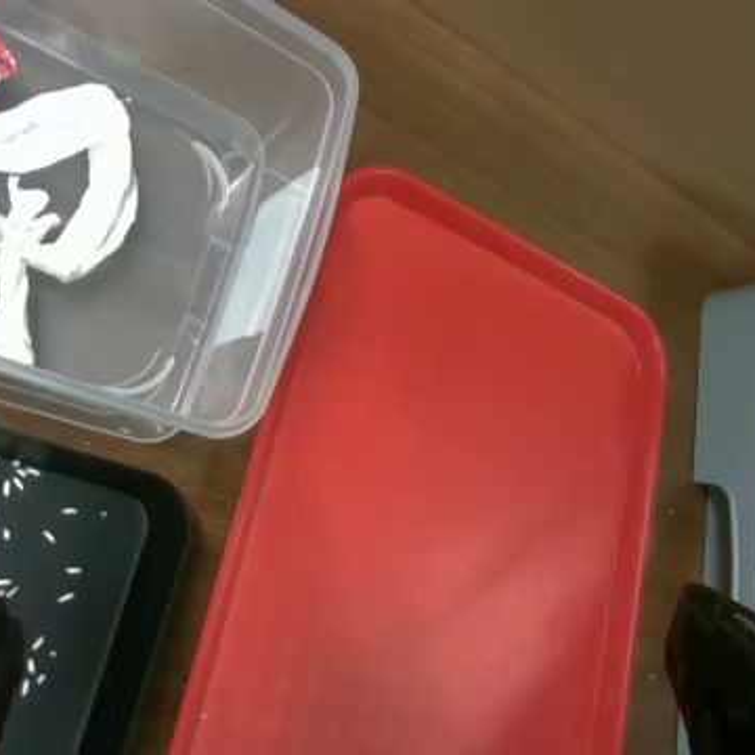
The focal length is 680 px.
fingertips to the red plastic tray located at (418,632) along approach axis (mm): 220
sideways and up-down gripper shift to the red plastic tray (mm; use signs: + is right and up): (44, -233)
